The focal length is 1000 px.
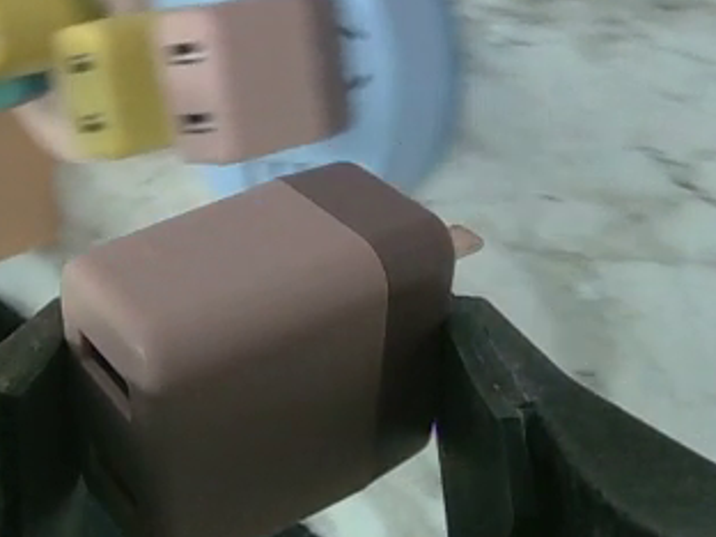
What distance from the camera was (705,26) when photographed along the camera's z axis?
9.00 inches

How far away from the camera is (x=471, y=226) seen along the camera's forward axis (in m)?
0.30

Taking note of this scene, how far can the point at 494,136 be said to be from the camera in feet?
0.92

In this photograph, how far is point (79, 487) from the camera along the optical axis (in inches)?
5.15

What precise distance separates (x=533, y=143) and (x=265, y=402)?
0.566 ft

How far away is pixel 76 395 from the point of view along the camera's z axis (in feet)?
0.40

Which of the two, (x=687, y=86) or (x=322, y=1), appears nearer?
(x=687, y=86)

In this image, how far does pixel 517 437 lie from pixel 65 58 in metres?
0.23

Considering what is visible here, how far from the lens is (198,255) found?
0.389ft

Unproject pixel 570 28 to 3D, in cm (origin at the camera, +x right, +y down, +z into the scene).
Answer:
(5.4, -6.2, 25.3)

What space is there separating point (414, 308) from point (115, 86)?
0.18 metres

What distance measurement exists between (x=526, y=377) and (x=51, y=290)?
433mm

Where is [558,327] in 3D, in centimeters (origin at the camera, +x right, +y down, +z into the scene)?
(5.6, 1.6, 28.7)

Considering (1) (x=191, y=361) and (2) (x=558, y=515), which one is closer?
(2) (x=558, y=515)

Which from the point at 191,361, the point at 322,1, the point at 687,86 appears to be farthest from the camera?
the point at 322,1

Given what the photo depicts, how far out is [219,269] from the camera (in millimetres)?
117

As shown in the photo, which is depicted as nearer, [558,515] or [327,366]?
[558,515]

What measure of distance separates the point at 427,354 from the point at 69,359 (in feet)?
0.15

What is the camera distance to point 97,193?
44.4 centimetres

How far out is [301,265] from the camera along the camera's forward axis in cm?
11.8

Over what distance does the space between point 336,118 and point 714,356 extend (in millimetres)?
115

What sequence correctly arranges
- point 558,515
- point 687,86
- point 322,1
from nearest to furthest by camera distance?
point 558,515 → point 687,86 → point 322,1

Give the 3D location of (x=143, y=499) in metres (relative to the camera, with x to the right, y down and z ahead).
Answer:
(-0.025, 0.027, 0.119)
